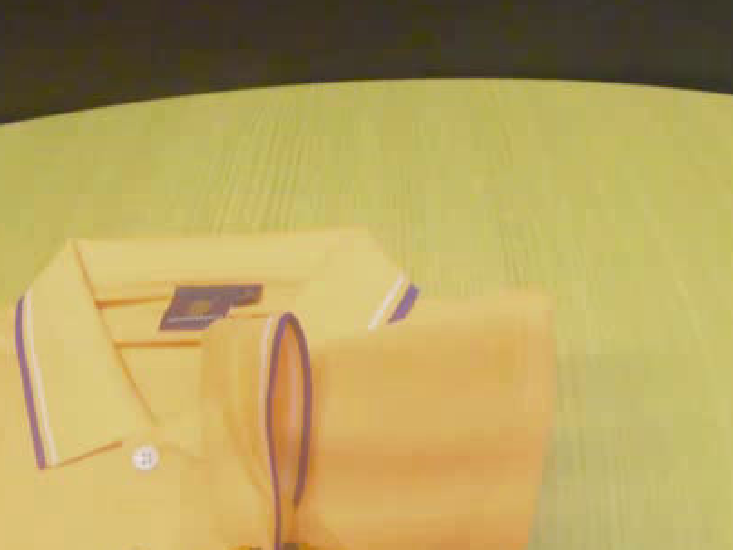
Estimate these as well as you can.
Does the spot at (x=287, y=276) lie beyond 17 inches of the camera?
No
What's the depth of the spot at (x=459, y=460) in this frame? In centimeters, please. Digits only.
18.1
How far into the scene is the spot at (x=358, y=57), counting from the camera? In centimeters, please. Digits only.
38.5
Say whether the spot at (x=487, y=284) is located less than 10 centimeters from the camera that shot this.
No
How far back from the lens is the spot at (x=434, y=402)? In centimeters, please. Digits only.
19.3
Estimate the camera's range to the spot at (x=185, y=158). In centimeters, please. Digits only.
34.4
